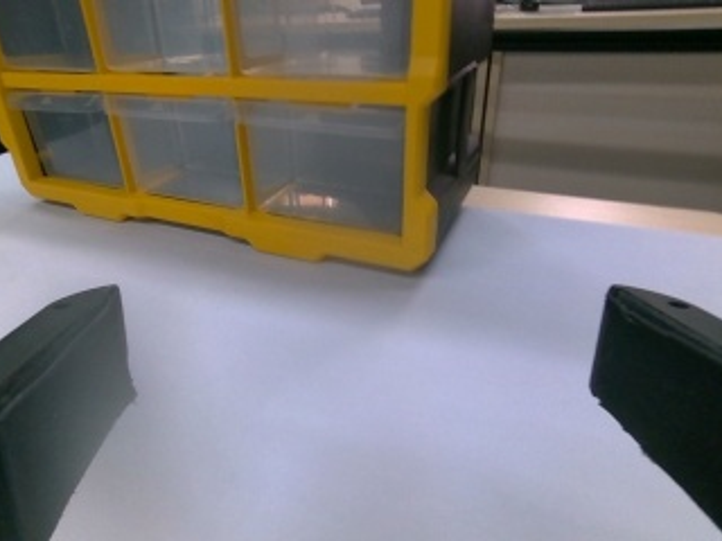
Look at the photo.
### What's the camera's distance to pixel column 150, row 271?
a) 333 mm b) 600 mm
a)

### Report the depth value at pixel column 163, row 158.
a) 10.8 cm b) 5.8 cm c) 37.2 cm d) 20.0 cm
c)

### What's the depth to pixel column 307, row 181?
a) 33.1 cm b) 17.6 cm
a)

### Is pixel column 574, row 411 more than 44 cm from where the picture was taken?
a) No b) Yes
a)

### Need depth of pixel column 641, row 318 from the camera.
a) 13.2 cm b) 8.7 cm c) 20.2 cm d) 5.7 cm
b)

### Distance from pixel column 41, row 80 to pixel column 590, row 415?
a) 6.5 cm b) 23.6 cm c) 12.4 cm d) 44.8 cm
d)

